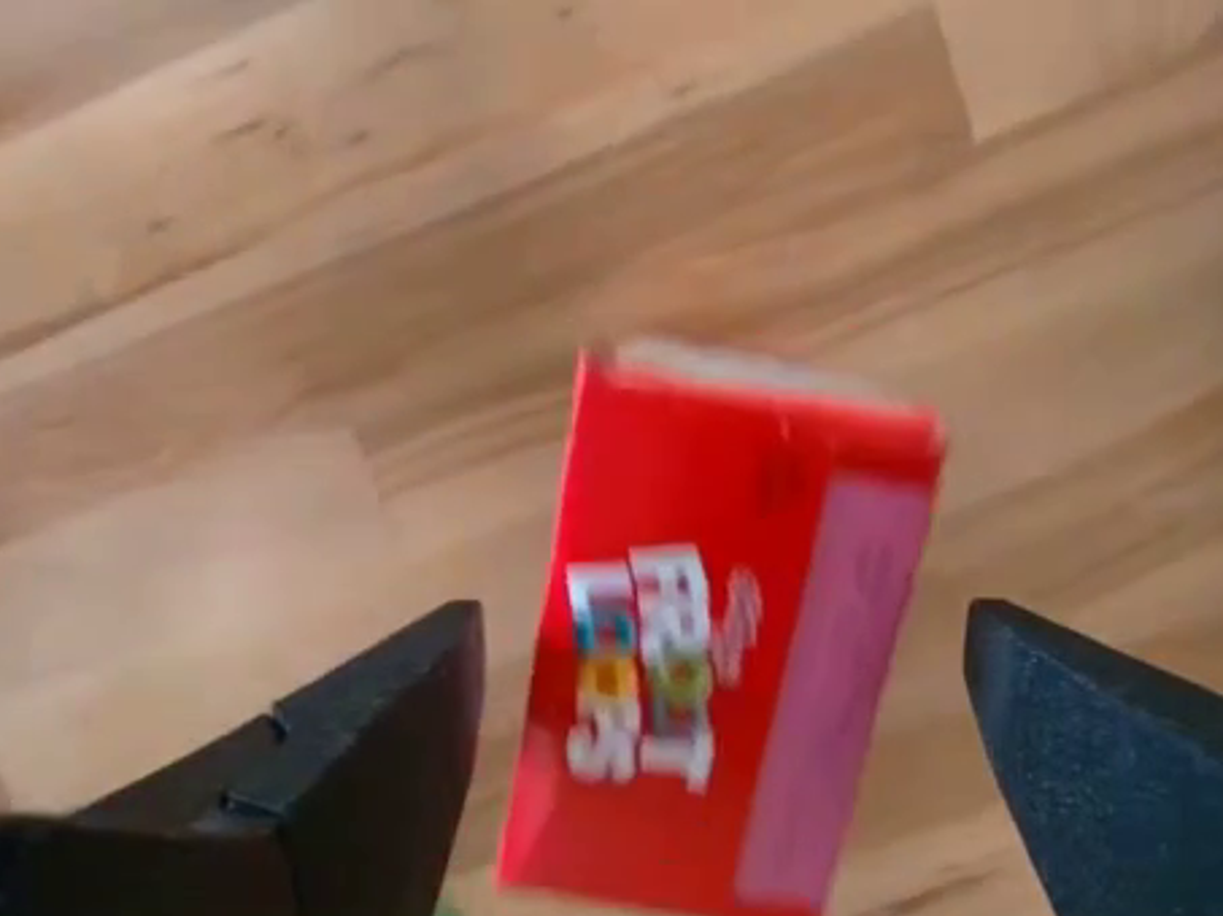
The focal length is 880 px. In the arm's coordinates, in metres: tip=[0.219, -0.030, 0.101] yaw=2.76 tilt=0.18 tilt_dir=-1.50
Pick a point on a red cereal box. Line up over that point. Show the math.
Red cereal box: at (749, 490)
Where the gripper would land: (737, 618)
Gap right in the image ≈ 0.001 m
Gap up in the image ≈ 0.017 m
Image right, in the arm's axes = (cos(yaw), sin(yaw)) = (cos(2.76), sin(2.76)) = (-0.928, 0.372)
Image up, in the arm's axes = (-sin(yaw), cos(yaw)) = (-0.372, -0.928)
Move = gap right · image right + gap up · image up = 0.001 · (-0.928, 0.372) + 0.017 · (-0.372, -0.928) = (-0.007, -0.015) m
Target = tip + move = (0.219, -0.030) + (-0.007, -0.015) = (0.212, -0.045) m
Length of the move = √((-0.007)² + (-0.015)²) = 0.017 m
Lined up to begin with (within 0.02 m)? 0.017 < 0.02, so yes
